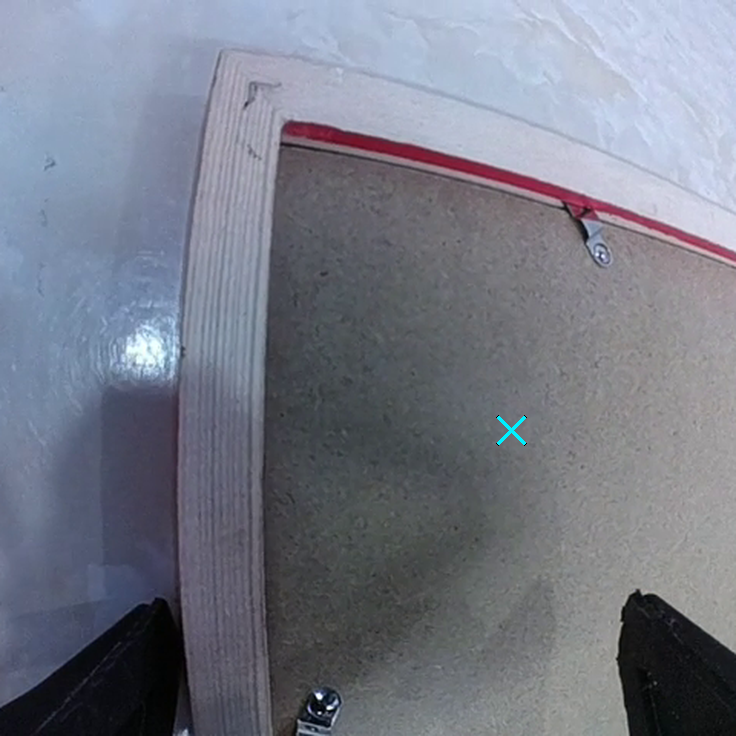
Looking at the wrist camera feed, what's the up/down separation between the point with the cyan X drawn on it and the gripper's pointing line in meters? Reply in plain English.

Nudge it 0.019 metres up.

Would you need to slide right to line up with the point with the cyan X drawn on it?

Yes.

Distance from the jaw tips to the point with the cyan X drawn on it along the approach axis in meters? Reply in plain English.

Roughly 0.045 metres.

